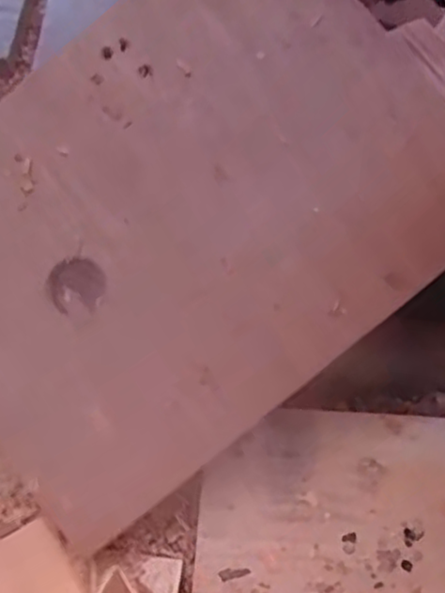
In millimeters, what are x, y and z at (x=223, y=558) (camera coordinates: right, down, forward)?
(1, 184, 477)

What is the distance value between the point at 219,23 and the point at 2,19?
16.89 inches

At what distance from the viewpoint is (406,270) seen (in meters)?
0.49

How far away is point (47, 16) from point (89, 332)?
0.49 meters

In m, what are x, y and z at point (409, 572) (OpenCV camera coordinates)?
(0.130, 0.190, 0.469)

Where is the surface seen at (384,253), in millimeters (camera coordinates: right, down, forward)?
(112, -29, 498)

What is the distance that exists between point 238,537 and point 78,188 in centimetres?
27.4

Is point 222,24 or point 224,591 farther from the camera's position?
point 222,24

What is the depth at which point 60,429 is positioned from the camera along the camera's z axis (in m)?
0.49

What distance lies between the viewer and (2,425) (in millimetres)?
497

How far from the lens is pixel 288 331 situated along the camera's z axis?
489 millimetres

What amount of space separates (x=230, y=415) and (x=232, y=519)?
0.08m

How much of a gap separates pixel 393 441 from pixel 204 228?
215 millimetres

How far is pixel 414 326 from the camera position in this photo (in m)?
0.57

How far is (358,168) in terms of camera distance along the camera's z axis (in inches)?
20.09

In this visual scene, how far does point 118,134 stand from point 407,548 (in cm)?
35.7

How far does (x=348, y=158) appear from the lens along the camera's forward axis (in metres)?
0.51

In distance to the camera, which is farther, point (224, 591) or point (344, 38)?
point (344, 38)

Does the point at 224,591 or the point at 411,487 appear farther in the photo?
the point at 411,487

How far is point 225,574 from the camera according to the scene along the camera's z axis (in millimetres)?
470

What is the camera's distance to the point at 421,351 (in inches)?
22.76
